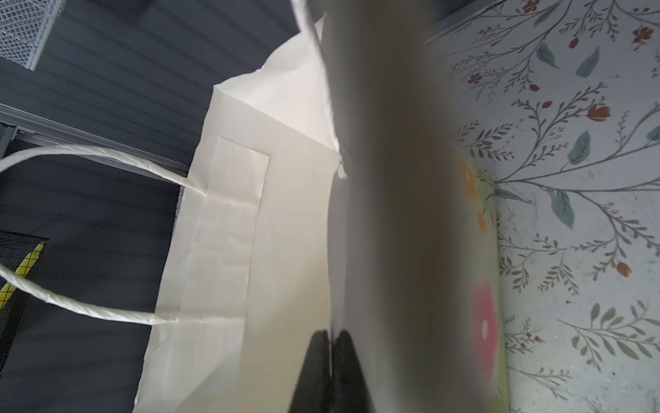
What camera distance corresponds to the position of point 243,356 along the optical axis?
0.607ft

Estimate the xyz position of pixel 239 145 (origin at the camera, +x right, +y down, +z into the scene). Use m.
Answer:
(-0.061, -0.039, 0.197)

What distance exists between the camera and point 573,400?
0.824 feet

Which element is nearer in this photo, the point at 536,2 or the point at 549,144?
the point at 549,144

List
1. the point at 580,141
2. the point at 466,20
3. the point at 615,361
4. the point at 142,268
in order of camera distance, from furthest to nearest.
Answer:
1. the point at 142,268
2. the point at 466,20
3. the point at 580,141
4. the point at 615,361

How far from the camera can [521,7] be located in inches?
12.93

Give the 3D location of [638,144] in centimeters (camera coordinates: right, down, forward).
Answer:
(26.4, -5.0, 24.8)

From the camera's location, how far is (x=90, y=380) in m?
0.683

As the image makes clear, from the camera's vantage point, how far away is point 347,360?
0.268 feet

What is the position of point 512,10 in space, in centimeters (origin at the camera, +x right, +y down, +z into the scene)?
(21.9, -22.0, 33.4)

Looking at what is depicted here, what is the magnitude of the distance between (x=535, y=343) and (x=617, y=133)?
19.0 cm

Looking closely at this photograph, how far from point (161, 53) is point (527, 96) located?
21.27 inches

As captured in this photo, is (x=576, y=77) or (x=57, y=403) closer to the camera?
(x=576, y=77)

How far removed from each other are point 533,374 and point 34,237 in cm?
85.1

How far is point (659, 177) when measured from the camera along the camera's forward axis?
23.7 cm

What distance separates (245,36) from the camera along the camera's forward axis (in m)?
0.448

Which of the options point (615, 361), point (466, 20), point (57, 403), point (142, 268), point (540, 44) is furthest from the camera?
point (142, 268)

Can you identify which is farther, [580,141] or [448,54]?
[448,54]

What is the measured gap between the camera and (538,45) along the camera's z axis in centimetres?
31.0

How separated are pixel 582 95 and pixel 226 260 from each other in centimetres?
35.1

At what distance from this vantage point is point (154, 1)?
15.37 inches

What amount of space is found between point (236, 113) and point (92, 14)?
406 mm

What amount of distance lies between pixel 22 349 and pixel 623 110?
3.252 feet
